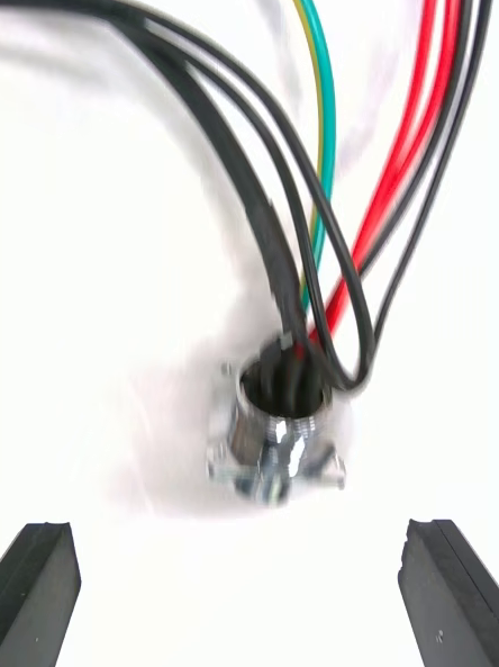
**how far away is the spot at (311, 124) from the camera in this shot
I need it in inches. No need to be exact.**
4

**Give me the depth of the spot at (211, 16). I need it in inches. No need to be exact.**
3

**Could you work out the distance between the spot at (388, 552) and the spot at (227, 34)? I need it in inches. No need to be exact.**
6

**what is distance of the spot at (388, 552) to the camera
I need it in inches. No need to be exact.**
5

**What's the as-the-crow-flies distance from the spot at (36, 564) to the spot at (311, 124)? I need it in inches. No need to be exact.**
4

